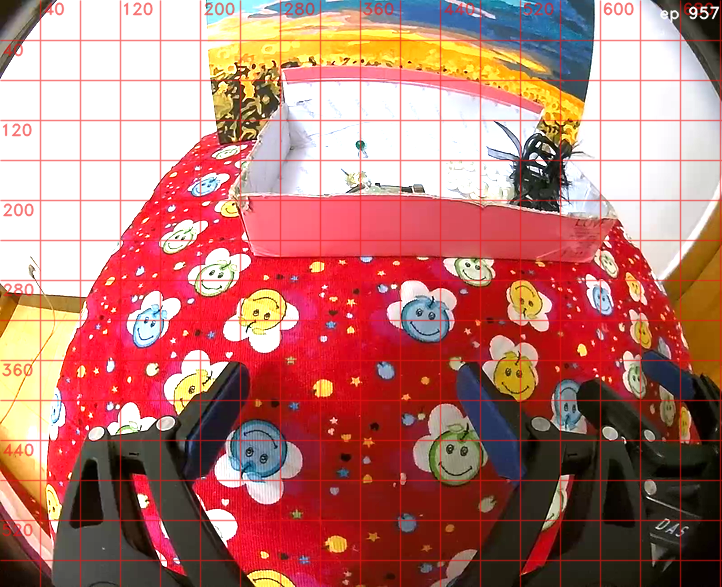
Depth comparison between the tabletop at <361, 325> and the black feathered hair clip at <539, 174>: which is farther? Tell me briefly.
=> The black feathered hair clip sits farther back.
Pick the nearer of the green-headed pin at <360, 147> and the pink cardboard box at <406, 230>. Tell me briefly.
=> It looks like the pink cardboard box is nearer.
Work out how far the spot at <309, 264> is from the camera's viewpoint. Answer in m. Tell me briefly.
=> Approximately 0.168m.
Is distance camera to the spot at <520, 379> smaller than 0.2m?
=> Yes
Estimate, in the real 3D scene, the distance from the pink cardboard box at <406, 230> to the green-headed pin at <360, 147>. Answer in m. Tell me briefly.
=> Somewhere around 0.159m.
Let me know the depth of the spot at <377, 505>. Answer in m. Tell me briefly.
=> The spot at <377, 505> sits about 0.091m away.
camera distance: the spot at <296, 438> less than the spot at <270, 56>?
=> Yes
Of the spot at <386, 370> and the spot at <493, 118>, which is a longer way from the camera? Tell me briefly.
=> I think the spot at <493, 118>.
